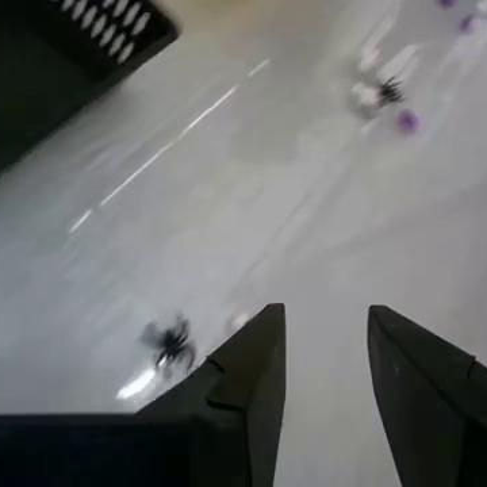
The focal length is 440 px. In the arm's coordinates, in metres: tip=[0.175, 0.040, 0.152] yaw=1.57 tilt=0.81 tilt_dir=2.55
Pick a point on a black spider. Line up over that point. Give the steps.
Black spider: pixel (172, 342)
Where the gripper would land: (161, 356)
Offset right in the picture ~ 0.005 m
Offset up in the picture ~ 0.008 m
Picture right, in the arm's axes = (cos(yaw), sin(yaw)) = (cos(1.57), sin(1.57)) = (0.001, 1.000)
Picture up, in the arm's axes = (-sin(yaw), cos(yaw)) = (-1.000, 0.001)
Move = offset right * picture right + offset up * picture up = 0.005 * (0.001, 1.000) + 0.008 * (-1.000, 0.001) = (-0.008, 0.005) m
Goal = tip + move = (0.175, 0.040) + (-0.008, 0.005) = (0.167, 0.045) m
Length of the move = sqrt((-0.008)**2 + 0.005**2) = 0.009 m
Lined up to begin with (within 0.02 m)? 0.009 < 0.02, so yes
